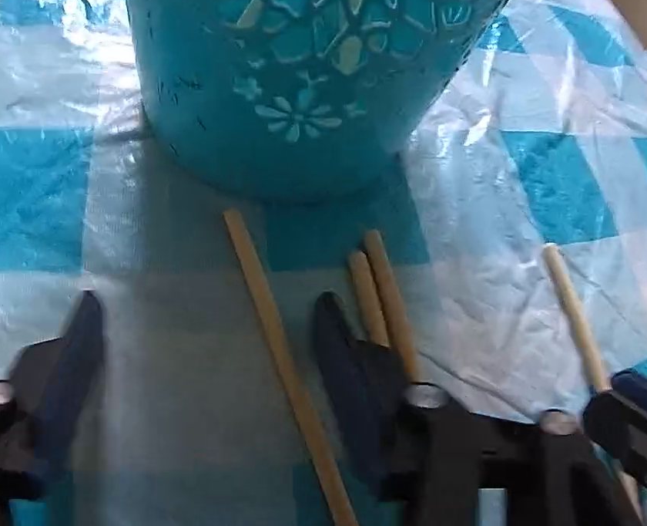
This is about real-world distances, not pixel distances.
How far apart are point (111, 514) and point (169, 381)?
0.140 feet

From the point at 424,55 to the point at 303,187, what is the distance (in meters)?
0.061

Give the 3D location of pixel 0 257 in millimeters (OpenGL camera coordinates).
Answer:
(-99, -1, -123)

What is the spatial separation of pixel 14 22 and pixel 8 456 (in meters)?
0.190

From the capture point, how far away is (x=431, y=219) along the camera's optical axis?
17.8 cm

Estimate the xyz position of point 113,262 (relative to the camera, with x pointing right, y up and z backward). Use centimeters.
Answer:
(-6.4, -0.1, -13.5)

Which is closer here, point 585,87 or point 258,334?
point 258,334

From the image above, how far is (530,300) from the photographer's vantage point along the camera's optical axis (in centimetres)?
17.5

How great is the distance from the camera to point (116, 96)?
158mm

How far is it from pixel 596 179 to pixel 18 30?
291 millimetres

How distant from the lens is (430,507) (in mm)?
63

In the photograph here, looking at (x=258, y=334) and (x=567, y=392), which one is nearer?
(x=258, y=334)

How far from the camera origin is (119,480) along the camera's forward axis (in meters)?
0.112

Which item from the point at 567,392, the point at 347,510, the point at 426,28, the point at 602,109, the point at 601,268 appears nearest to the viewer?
the point at 426,28

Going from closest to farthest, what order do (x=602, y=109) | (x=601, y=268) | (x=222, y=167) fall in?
(x=222, y=167) < (x=601, y=268) < (x=602, y=109)

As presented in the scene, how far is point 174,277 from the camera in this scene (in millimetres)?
140

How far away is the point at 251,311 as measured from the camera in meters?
0.143

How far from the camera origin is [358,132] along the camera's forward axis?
0.129 m

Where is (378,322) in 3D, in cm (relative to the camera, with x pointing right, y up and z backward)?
(1.8, -1.9, -15.0)

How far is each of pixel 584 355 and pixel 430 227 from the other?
87 millimetres

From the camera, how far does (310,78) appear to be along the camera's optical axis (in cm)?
10.4

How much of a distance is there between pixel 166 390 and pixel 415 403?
7.3cm

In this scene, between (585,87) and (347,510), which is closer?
(347,510)
